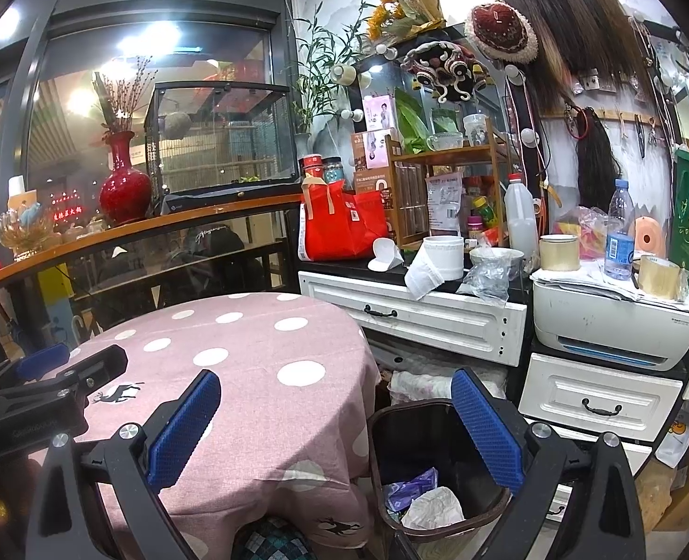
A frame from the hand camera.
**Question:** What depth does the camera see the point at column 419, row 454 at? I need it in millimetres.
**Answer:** 560

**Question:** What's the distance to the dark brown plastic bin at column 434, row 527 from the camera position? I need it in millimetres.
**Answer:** 407

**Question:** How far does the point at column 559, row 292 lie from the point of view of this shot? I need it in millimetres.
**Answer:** 430

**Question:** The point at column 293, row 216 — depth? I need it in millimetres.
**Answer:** 1554

